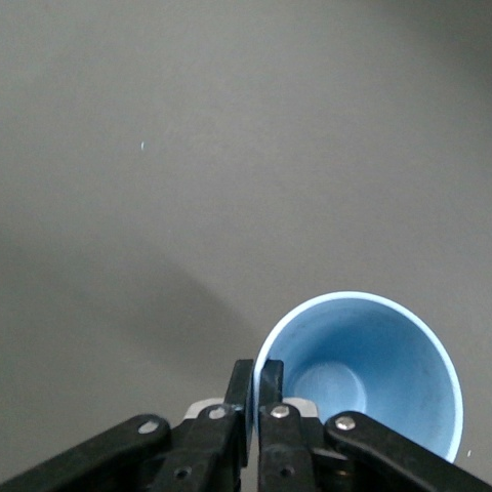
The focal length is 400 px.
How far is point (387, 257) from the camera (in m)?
0.383
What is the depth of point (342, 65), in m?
0.406
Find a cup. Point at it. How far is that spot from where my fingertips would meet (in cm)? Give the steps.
Where the fingertips would meet: at (260, 400), depth: about 16.4 cm
Cup: at (384, 370), depth: about 19.5 cm
Ahead = object depth - fingertip depth = 19.5 - 16.4 = 3.1 cm
Right of the fingertips: about 5.9 cm
Down from the fingertips: about -0.3 cm
Distance = sqrt(ahead^2 + right^2 + down^2) = sqrt(3.1^2 + 5.9^2 + (-0.3)^2) = 6.7 cm
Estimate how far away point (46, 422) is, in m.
0.372
